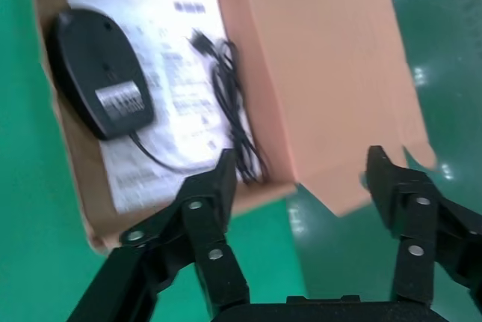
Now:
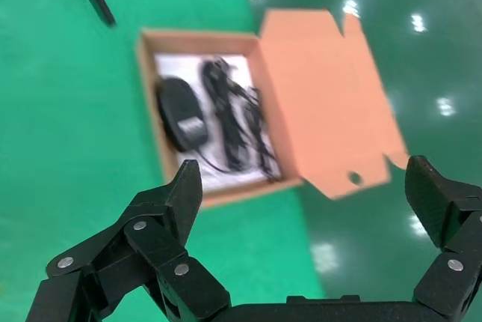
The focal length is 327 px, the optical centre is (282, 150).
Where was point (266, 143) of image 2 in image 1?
[245, 128]
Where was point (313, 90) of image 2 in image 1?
[315, 51]
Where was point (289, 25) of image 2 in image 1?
out of view
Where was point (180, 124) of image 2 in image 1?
[100, 94]
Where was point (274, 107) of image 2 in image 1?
[259, 73]
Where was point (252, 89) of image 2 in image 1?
[225, 43]
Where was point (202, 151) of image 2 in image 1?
[142, 138]
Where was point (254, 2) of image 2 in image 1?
out of view
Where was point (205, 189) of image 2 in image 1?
[146, 204]
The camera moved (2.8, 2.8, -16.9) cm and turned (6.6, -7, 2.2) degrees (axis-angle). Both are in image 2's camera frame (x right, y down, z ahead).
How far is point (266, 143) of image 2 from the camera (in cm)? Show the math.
In image 1: (245, 128)
Lens distortion: small
With the camera's turn undone = (245, 128) rotated by (-6.6, 7, -2.2) degrees = (285, 166)
Parallax in y = 166 - 143 = 23 px
Pixels from centre = 166 - 150 = 16 px
Depth = (focal length * move down - pixels from centre * move ahead) / parallax = (327 * 2.8 - 16 * (-16.9)) / 23 = (915.6 - (-270.4)) / 23 = 1186 / 23 = 51.6 cm
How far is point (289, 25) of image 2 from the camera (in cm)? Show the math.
In image 1: out of view, so can't triangulate
Estimated depth ~ 54.8 cm
